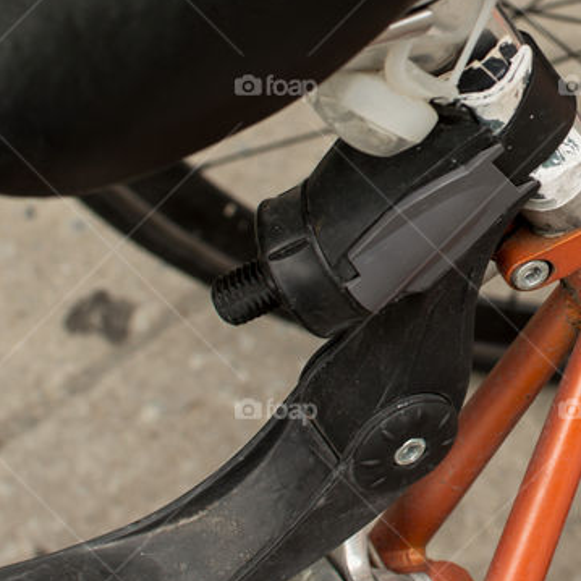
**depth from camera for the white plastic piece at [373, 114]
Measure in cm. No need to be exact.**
About 53 centimetres

